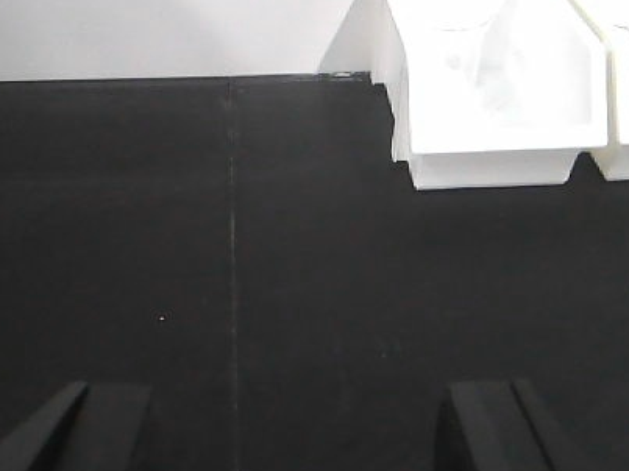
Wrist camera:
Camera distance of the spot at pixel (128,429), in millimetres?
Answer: About 100 mm
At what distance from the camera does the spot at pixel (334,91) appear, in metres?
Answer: About 0.75 m
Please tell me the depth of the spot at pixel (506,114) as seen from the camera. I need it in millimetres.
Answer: About 707 mm
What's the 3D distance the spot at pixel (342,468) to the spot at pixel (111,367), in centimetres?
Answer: About 16 cm
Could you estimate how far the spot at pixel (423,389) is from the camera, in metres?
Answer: About 0.48 m
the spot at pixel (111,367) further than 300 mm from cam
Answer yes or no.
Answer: Yes
